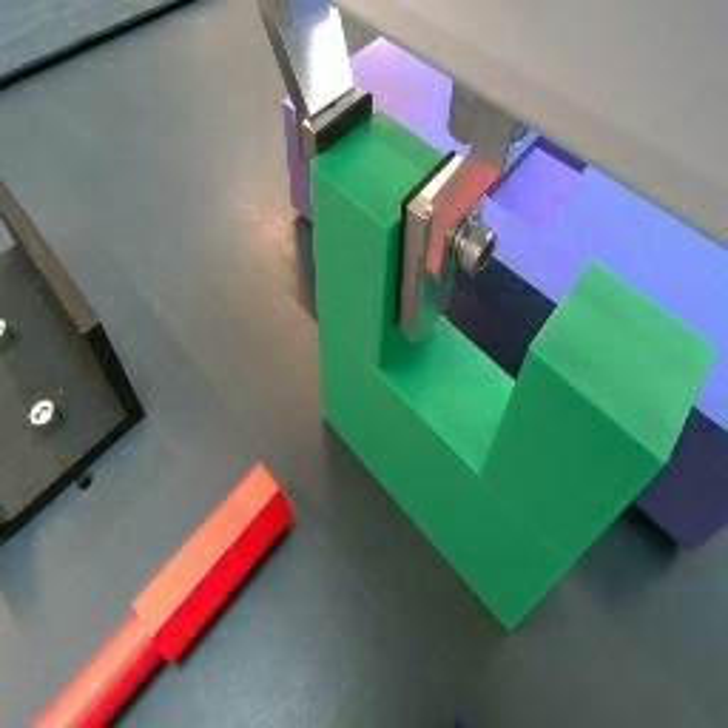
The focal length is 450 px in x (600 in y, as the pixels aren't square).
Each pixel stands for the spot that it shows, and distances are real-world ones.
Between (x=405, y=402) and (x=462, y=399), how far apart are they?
19 millimetres

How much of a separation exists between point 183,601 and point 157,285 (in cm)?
13.7

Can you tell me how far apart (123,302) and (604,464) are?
0.740ft

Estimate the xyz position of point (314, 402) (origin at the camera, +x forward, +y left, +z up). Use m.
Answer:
(0.205, 0.019, -0.013)

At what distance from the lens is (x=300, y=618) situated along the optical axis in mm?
162

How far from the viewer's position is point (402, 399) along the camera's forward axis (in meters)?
0.148

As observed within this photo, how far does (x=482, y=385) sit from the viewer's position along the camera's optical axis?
0.493 ft

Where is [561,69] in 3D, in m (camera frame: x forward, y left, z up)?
(0.065, -0.030, 0.033)

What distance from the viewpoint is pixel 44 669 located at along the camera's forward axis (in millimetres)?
153

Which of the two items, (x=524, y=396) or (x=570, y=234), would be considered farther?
(x=570, y=234)

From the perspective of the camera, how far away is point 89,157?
288mm

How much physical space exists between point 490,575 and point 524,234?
0.331ft

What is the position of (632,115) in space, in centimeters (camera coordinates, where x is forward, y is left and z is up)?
(6.1, -3.8, 2.6)

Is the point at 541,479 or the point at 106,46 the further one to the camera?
the point at 106,46

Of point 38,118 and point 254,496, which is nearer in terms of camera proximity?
point 254,496

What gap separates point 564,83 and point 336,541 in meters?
0.144

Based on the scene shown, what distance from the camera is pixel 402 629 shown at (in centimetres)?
16.1

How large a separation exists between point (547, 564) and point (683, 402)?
0.181ft

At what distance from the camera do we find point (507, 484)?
128 mm

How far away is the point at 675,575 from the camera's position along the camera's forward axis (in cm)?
17.2

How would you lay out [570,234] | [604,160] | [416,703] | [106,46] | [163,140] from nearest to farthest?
1. [604,160]
2. [416,703]
3. [570,234]
4. [163,140]
5. [106,46]

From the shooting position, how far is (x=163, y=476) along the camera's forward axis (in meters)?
0.187

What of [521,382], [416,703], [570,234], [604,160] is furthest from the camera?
[570,234]
